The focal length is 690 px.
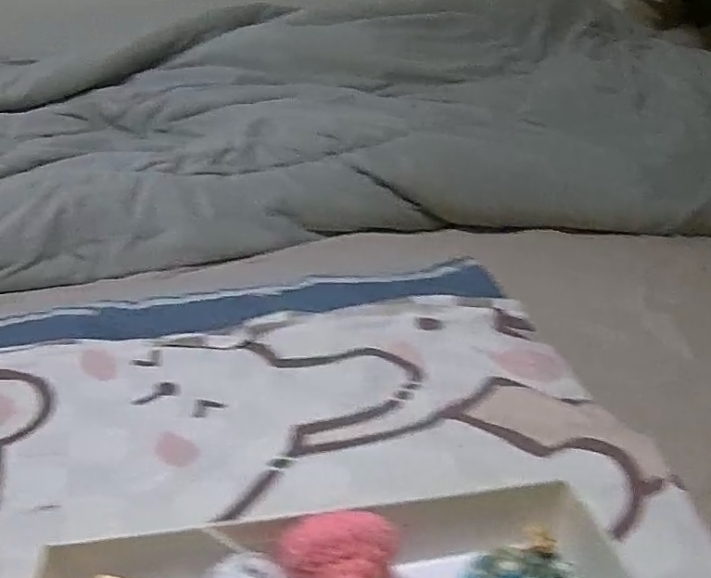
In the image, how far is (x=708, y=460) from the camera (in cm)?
52.2

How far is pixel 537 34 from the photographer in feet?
3.77

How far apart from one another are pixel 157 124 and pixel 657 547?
83.1cm

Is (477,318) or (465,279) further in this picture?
(465,279)

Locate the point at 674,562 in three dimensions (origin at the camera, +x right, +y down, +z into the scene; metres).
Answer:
(0.210, 0.161, 0.382)

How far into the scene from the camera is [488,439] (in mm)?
501

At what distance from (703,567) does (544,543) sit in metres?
0.12

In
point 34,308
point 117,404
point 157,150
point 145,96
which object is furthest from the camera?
point 145,96

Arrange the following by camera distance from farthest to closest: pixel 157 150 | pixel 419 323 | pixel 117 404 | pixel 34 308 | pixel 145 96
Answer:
pixel 145 96 → pixel 157 150 → pixel 34 308 → pixel 419 323 → pixel 117 404

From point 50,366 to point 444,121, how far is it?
2.044 ft

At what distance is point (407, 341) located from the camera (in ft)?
2.02

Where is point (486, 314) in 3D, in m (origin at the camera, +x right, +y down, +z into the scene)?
(0.126, 0.021, 0.658)

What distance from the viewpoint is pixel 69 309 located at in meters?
0.68

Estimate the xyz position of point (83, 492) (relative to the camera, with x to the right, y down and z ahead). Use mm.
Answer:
(-189, 138, 439)

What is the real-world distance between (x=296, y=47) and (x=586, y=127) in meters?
0.46

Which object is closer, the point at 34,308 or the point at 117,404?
the point at 117,404

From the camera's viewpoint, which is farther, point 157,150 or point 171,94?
point 171,94

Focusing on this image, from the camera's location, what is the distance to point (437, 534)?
15.49 inches

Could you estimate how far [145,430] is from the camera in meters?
0.51

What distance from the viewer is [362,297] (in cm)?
71.0

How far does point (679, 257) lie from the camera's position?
88.8cm

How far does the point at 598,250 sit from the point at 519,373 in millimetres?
380

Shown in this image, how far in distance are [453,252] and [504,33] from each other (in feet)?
1.73
